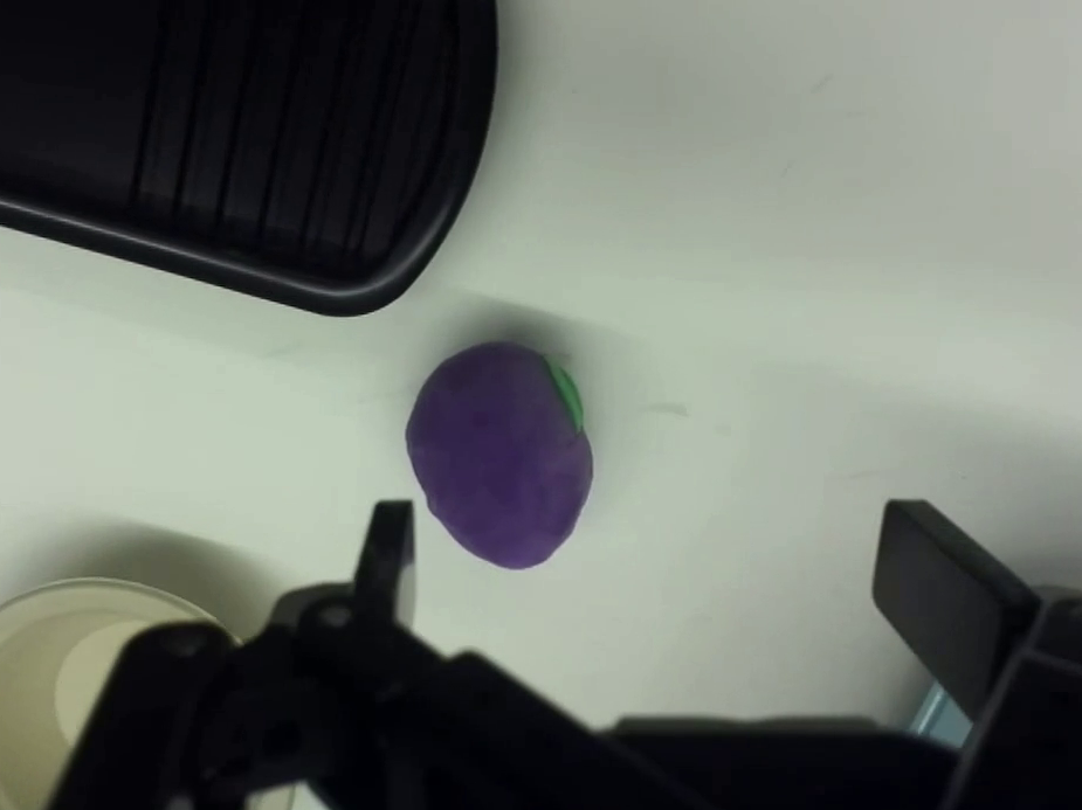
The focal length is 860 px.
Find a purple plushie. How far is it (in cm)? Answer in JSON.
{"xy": [498, 456], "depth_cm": 29.9}
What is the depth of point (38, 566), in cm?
38.9
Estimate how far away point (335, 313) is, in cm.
33.2
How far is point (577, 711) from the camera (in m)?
0.392
